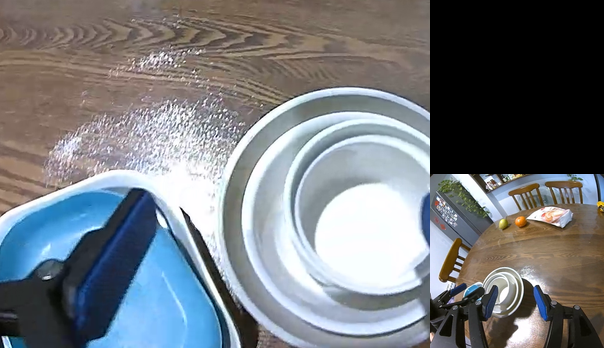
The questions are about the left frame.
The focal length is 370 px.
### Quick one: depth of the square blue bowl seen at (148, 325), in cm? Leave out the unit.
20.1

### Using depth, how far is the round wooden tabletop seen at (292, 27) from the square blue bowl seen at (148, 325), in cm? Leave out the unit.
24.5

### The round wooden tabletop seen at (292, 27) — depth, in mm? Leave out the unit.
277

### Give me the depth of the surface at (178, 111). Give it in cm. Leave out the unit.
26.1

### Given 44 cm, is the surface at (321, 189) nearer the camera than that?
Yep

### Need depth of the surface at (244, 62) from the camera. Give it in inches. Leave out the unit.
10.6

